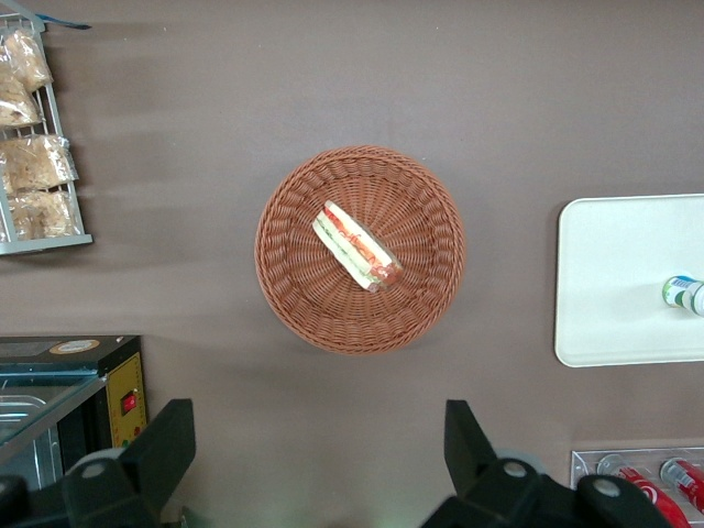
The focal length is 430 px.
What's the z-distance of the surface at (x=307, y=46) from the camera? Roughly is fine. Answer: about 578 millimetres
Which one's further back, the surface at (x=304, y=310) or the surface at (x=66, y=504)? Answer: the surface at (x=304, y=310)
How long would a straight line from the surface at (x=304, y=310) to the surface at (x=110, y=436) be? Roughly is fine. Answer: about 307 millimetres
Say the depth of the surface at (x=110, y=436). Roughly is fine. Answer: about 569 millimetres
